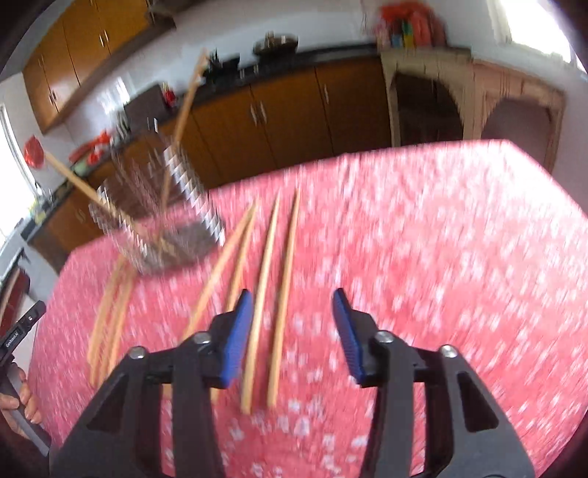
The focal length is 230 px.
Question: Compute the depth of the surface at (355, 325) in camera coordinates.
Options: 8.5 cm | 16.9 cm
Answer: 8.5 cm

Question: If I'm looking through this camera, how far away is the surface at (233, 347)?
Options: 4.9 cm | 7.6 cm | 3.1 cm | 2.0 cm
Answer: 7.6 cm

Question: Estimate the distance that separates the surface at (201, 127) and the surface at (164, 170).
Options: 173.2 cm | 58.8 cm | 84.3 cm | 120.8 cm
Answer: 120.8 cm

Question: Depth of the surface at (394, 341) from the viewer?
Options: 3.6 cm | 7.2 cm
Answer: 7.2 cm

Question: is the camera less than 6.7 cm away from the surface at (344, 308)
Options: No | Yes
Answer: No

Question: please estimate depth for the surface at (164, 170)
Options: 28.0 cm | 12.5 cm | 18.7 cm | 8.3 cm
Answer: 18.7 cm

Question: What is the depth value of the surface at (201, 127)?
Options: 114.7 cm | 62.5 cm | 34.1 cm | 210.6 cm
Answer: 114.7 cm

